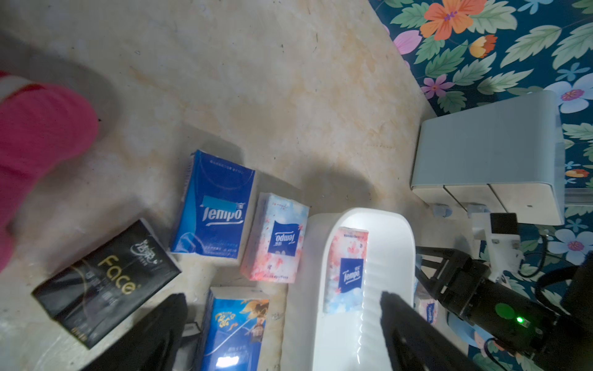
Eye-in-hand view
<question>Tell me whether the hand should shift up or down, as the wrist camera sees it, to point at the blue cartoon packet at x=237, y=324.</question>
<answer>In the picture, down.</answer>
<question>teleop check: sideways distance from claw to the blue cartoon packet at x=237, y=324? Answer in m.</question>
<answer>0.041 metres left, roughly.</answer>
